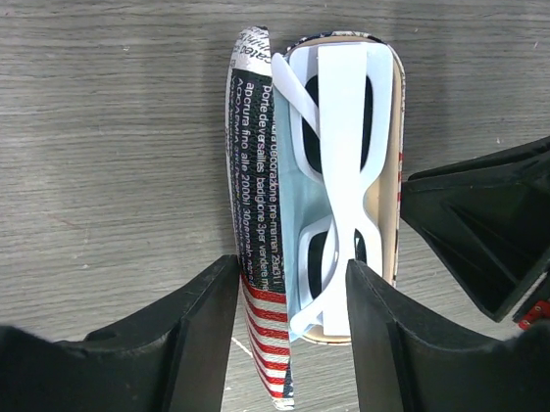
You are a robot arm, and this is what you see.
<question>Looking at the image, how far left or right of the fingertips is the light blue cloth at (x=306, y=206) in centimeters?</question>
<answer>right 0.7 centimeters</answer>
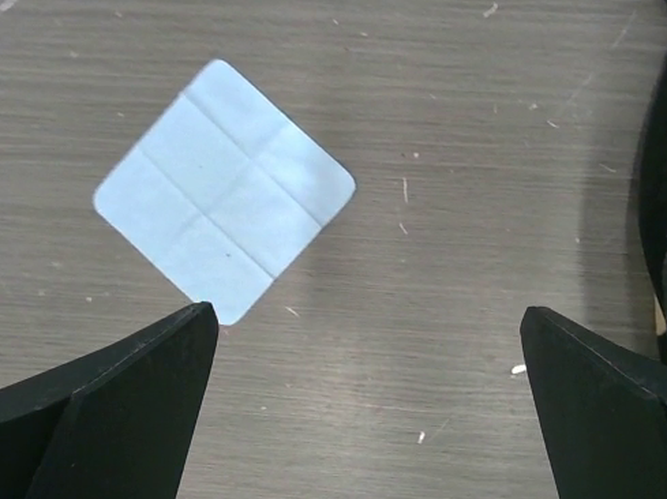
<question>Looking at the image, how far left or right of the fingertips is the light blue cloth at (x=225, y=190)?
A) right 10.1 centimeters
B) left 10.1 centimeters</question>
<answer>B)</answer>
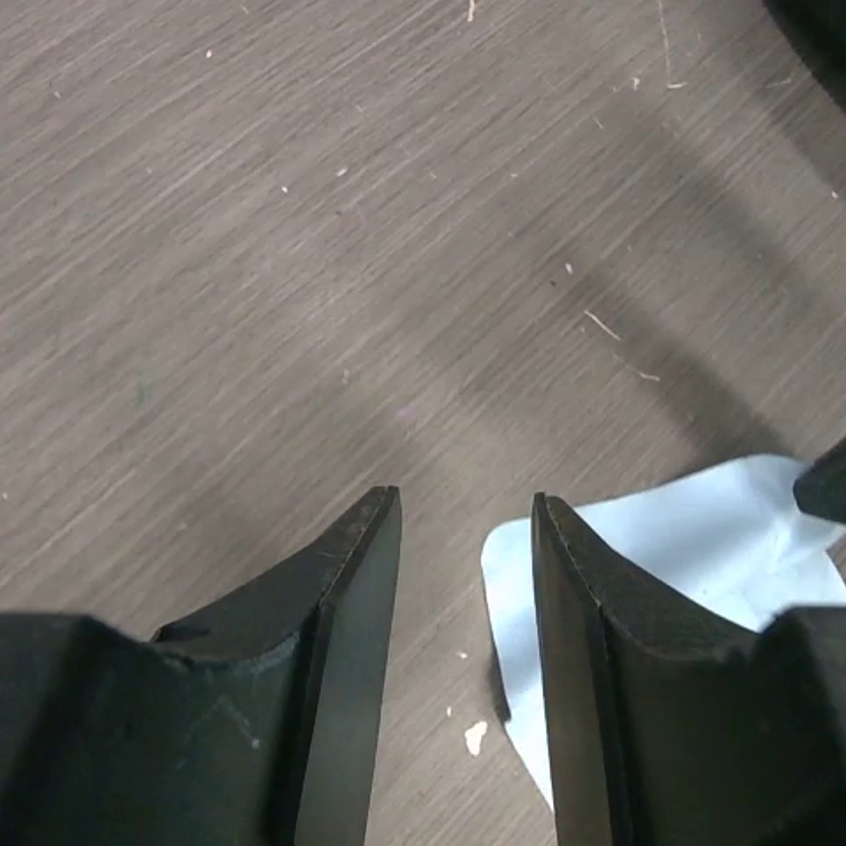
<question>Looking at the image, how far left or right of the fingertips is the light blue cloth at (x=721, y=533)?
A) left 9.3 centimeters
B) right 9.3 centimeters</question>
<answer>B)</answer>
